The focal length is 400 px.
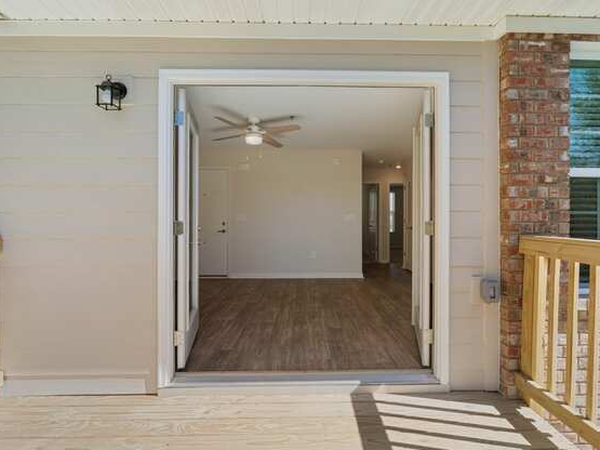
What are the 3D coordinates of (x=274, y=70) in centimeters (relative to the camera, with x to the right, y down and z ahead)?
(-17, -101, 263)

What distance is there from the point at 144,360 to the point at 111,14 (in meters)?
2.18

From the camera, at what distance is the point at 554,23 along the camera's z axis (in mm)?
2439

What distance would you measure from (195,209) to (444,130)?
6.79 ft

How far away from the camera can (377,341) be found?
3.52 metres

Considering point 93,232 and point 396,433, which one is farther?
point 93,232

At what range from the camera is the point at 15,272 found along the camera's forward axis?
264cm

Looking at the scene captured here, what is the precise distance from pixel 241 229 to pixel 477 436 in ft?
20.3

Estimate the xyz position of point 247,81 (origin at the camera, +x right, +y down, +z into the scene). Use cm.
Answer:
(-35, -94, 264)

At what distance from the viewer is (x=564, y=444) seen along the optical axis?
2.00m

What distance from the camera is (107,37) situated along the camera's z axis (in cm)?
262

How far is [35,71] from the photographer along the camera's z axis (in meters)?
2.65

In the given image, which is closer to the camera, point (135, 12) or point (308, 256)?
point (135, 12)

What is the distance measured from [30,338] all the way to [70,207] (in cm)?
88

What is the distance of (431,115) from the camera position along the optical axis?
2.76 meters

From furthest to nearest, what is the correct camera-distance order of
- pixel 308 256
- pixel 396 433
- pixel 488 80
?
pixel 308 256, pixel 488 80, pixel 396 433

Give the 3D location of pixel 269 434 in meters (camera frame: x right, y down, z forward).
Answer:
(-0.16, 1.13, 2.16)

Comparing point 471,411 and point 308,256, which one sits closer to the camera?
point 471,411

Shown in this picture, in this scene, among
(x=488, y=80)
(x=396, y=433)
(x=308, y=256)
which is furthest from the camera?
(x=308, y=256)

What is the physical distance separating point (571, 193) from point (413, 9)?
64.8 inches

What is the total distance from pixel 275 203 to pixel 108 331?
17.6ft

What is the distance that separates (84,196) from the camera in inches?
105

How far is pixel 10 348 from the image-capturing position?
8.65ft
